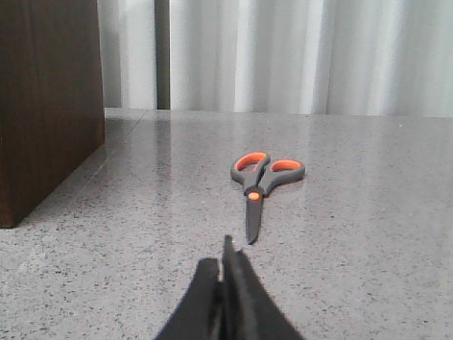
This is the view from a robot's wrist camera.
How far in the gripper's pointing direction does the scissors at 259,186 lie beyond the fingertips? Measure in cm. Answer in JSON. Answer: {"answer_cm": 32.8}
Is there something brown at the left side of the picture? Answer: Yes, a dark brown object stands at the left edge.
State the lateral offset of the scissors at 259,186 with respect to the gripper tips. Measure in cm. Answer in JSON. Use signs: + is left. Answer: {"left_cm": -3.7}
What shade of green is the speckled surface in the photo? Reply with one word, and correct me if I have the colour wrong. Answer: Grey
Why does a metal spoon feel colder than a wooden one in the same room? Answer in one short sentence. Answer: Metal conducts heat away from your hand faster than wood does.
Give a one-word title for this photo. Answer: Scissors
